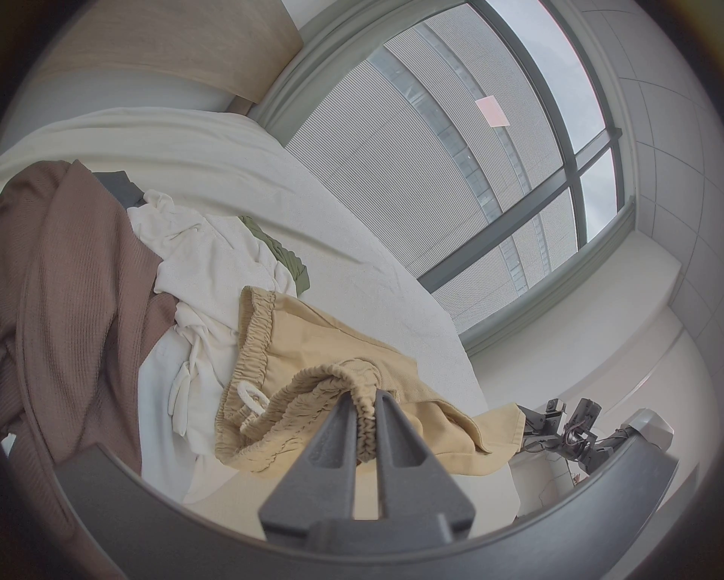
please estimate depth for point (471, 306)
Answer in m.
Roughly 1.599 m.
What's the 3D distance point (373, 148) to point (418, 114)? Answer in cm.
roughly 33.4 cm
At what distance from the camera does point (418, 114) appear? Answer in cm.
Looks like 83.8 cm.
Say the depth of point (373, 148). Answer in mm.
Maybe 954 mm.
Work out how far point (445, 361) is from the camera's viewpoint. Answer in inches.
I'd estimate 29.7 in.
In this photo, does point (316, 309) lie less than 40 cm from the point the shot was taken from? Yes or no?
yes
